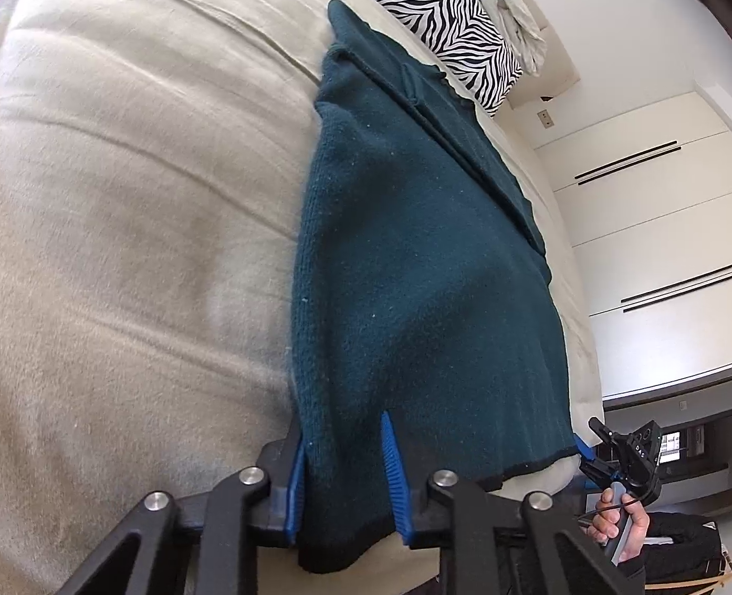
Looking at this photo, what's the depth of the spot at column 474, row 110? -> 467 mm.
Looking at this photo, what's the depth of the spot at column 313, row 63? -> 183 mm.
Looking at this photo, what's the depth of the spot at column 393, row 317? -> 153 mm.
Looking at this photo, what's the depth of the spot at column 482, row 114? -> 670 mm.
Looking at this photo, what's the depth of the spot at column 531, row 134? -> 2120 mm.
